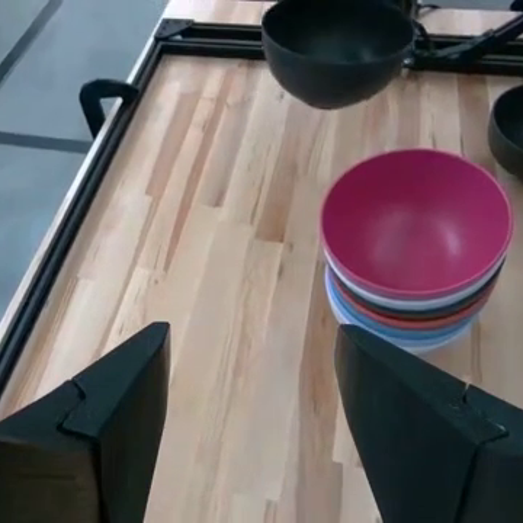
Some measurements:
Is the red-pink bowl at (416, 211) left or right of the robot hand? right
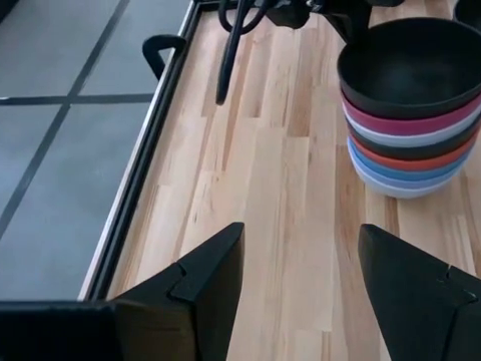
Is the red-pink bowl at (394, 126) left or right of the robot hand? right
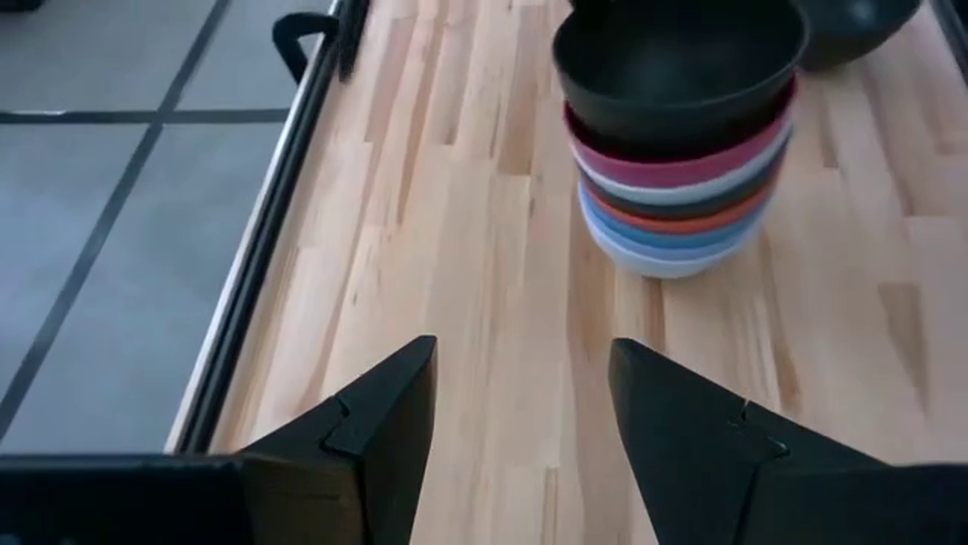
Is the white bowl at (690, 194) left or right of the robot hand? right
